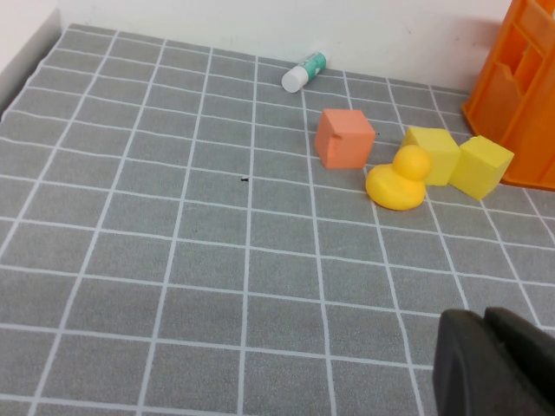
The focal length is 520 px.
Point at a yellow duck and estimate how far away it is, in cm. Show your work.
Position in the image: (395, 186)
Edges: (390, 208), (405, 145)
Apparent span = √((405 - 390)² + (208 - 145)²) = 65 px
Actual span ≈ 5.4 cm
Distance = focal length × actual span / apparent span = 520 × 5.4 / 65 = 43.2 cm
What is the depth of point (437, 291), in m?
0.367
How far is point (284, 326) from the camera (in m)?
0.320
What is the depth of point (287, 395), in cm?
28.6
